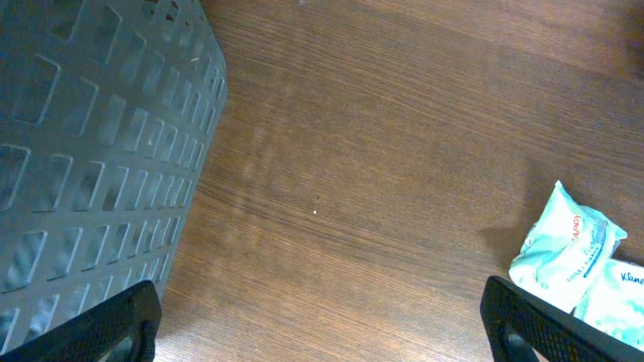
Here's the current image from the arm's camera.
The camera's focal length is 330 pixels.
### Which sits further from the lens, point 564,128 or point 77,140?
point 564,128

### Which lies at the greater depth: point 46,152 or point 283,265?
point 283,265

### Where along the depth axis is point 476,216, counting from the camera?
about 34.4 cm

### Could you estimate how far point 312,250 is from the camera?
about 35.0 cm

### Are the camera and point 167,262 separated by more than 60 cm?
nope

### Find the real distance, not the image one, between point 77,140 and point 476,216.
about 34.3 cm

